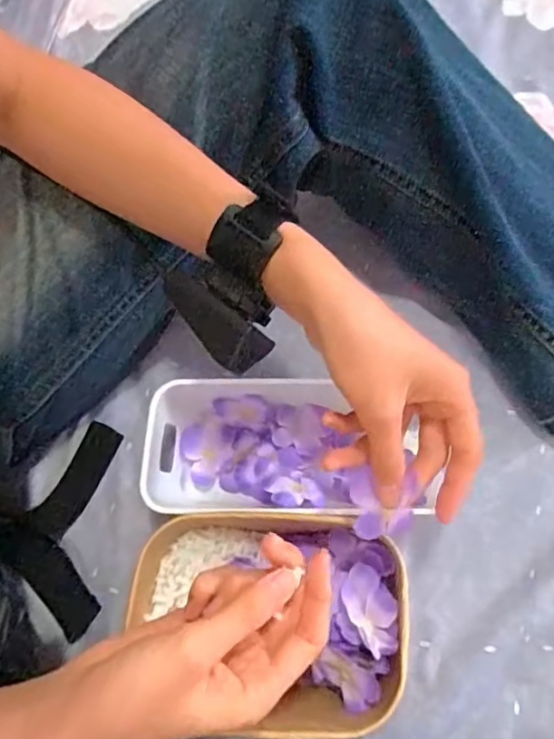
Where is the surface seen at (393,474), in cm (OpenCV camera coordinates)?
(6.4, 5.5, 29.8)

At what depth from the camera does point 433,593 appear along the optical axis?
0.41 m

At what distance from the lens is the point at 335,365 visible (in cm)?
28.4

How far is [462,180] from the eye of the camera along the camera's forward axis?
34.8 cm

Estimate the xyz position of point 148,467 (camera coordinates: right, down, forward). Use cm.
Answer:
(-8.3, 6.4, 40.1)

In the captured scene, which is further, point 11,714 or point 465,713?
point 465,713

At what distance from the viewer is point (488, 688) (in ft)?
1.26

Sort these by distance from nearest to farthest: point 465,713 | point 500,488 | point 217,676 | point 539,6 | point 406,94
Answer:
point 217,676 → point 406,94 → point 465,713 → point 500,488 → point 539,6

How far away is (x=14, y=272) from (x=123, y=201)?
106 mm

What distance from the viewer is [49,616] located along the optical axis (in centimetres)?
43.7

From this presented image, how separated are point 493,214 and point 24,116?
0.28 meters

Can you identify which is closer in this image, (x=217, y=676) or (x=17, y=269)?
(x=217, y=676)

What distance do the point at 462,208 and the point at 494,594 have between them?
0.27 m

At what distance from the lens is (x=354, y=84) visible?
33.5cm

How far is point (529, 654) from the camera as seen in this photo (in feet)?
1.26

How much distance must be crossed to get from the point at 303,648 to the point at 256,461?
6.25 inches

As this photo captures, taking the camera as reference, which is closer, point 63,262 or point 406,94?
point 406,94

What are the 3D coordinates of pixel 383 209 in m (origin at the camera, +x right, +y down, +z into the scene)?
(0.078, -0.118, 0.391)

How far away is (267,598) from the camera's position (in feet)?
0.96

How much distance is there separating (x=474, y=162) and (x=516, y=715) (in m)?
0.37

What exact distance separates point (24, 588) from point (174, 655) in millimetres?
212

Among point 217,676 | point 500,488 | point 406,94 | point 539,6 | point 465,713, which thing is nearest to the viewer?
point 217,676

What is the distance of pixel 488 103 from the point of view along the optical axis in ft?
1.25
